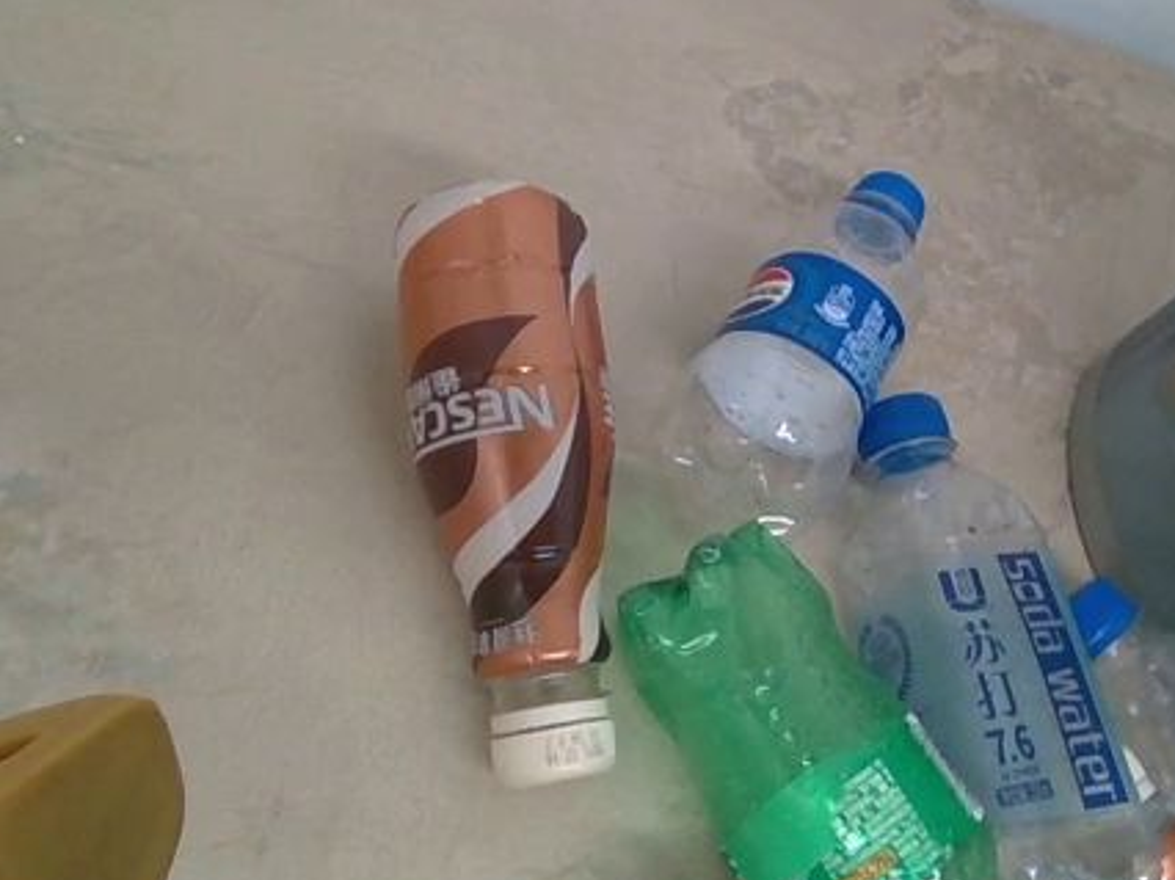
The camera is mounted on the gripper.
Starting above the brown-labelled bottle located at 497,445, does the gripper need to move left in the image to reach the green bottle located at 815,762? no
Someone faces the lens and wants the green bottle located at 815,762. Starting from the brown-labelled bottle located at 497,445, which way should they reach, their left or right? left
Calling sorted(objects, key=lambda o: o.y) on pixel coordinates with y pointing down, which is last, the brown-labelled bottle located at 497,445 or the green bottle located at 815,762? the green bottle
